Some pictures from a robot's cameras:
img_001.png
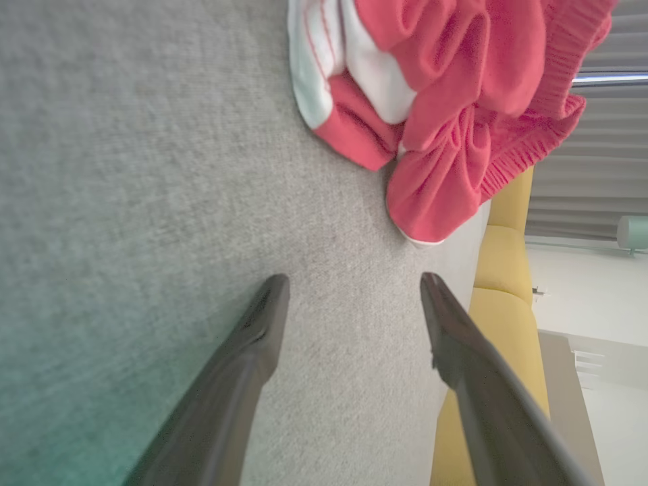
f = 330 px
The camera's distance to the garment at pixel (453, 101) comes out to 10.4cm.
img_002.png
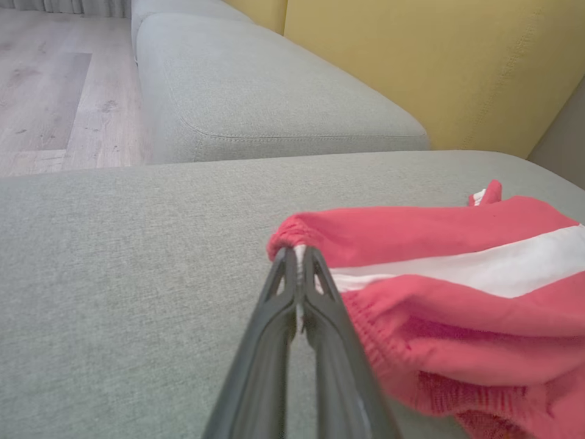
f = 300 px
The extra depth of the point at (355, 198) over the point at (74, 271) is 11.5cm.
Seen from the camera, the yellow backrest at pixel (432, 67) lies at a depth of 70.8cm.
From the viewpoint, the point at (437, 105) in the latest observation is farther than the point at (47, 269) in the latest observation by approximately 53.3cm.
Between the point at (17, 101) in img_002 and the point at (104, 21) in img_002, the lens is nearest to the point at (17, 101) in img_002.
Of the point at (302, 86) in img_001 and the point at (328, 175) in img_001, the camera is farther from the point at (328, 175) in img_001.
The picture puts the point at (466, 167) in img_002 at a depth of 42.4cm.
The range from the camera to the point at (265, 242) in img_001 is 10.9cm.
